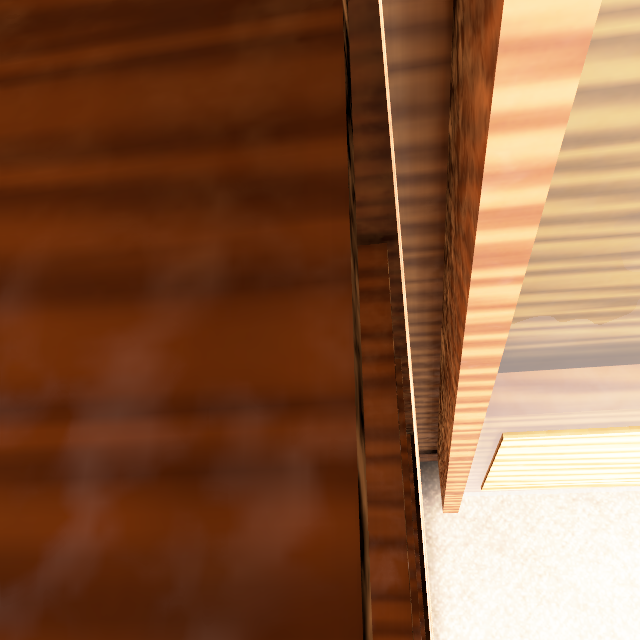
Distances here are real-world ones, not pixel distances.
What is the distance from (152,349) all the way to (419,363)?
2.699 ft

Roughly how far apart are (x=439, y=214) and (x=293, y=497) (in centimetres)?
49.2

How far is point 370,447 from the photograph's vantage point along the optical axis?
640 mm

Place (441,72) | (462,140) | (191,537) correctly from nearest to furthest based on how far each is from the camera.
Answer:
(191,537) → (462,140) → (441,72)

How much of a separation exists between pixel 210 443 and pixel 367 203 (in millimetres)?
561

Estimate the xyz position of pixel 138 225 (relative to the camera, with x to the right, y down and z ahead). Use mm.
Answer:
(-79, -41, 249)

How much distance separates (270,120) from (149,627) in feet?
0.686

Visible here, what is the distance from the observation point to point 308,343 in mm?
209

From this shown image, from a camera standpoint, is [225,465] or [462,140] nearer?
[225,465]

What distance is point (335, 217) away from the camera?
232 mm

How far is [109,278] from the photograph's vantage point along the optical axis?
0.238 metres

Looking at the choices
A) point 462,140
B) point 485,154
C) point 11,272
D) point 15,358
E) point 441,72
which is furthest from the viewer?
point 441,72

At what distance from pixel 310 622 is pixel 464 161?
1.113 ft

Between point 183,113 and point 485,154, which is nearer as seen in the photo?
point 183,113

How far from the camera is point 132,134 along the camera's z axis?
0.276 meters

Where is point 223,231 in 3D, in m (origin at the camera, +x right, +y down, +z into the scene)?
(-0.041, -0.037, 0.239)

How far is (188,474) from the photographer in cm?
19.4

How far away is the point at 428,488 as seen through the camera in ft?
5.240

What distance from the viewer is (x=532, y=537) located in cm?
149.7

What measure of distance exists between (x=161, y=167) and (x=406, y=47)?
26.4 centimetres

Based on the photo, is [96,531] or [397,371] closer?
[96,531]

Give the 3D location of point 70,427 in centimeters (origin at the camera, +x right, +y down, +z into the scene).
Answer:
(-9.2, 4.0, 21.0)

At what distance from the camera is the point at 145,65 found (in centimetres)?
29.8
